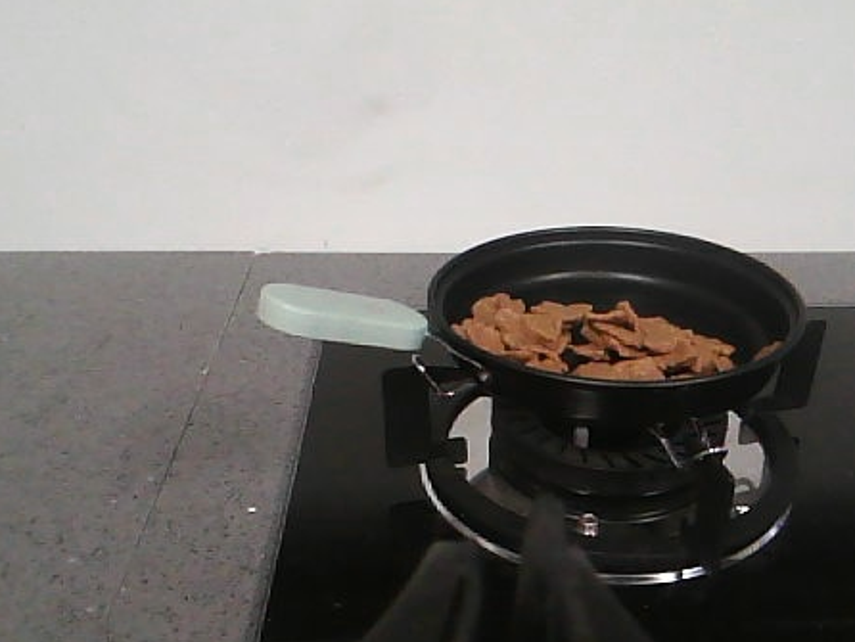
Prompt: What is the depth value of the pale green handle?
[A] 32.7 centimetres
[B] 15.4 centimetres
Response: A

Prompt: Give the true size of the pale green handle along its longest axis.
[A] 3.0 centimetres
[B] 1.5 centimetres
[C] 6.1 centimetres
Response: C

